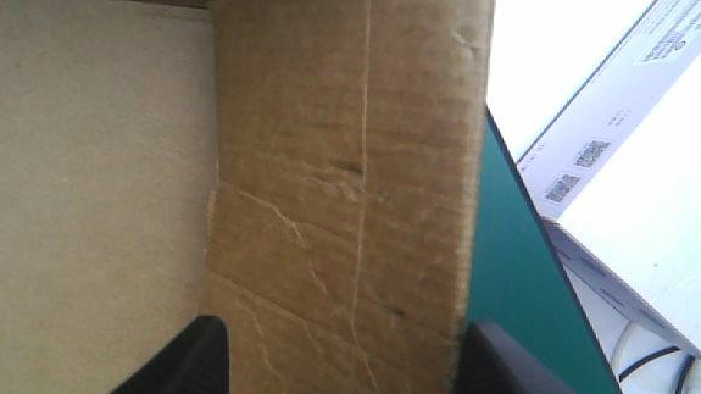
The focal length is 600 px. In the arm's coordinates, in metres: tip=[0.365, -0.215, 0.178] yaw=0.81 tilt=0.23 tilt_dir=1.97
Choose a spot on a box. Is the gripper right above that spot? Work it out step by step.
Box: at (627, 170)
Where the gripper would land: (314, 246)
Offset right in the image ≈ 0.117 m
Offset up in the image ≈ 0.030 m
Image right, in the arm's axes = (cos(yaw), sin(yaw)) = (cos(0.81), sin(0.81)) = (0.689, 0.724)
Image up, in the arm's axes = (-sin(yaw), cos(yaw)) = (-0.724, 0.689)
Move = offset right · image right + offset up · image up = 0.117 · (0.689, 0.724) + 0.030 · (-0.724, 0.689) = (0.059, 0.105) m
Goal = tip + move = (0.365, -0.215) + (0.059, 0.105) = (0.424, -0.110) m
Distance to move = √(0.059² + 0.105²) = 0.120 m
Lined up (within 0.02 m)? 0.120 ≥ 0.02, so no
